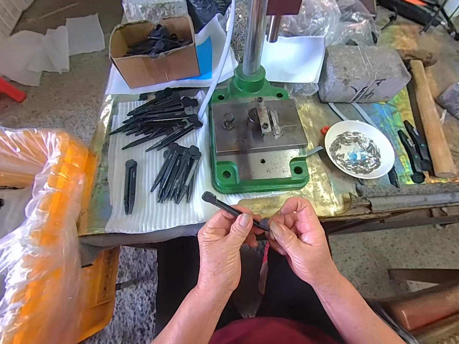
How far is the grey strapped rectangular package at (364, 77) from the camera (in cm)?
42.3
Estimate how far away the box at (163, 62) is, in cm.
42.8
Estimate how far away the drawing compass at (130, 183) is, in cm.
33.3
